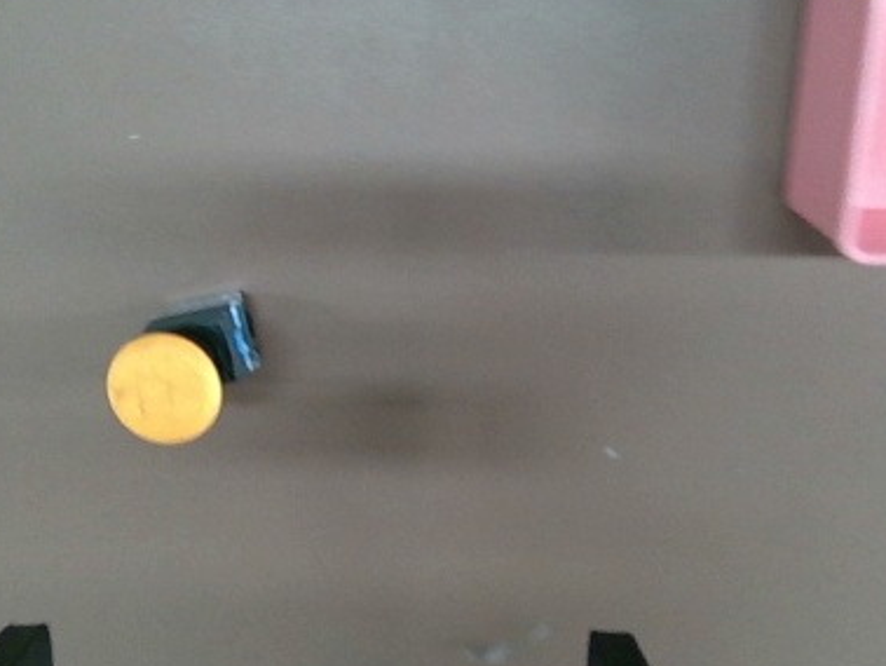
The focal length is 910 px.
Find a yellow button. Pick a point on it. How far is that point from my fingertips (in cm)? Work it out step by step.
Where the fingertips would meet: pixel (328, 655), depth: about 16.4 cm
Yellow button: pixel (160, 378), depth: about 30.4 cm
Ahead = object depth - fingertip depth = 30.4 - 16.4 = 14.0 cm
Right of the fingertips: about -6.5 cm
Down from the fingertips: about -4.2 cm
Total distance = sqrt(ahead^2 + right^2 + down^2) = sqrt(14.0^2 + (-6.5)^2 + (-4.2)^2) = 16.0 cm
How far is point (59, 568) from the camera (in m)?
0.411
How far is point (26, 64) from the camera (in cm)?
35.6
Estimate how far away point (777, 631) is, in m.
0.408
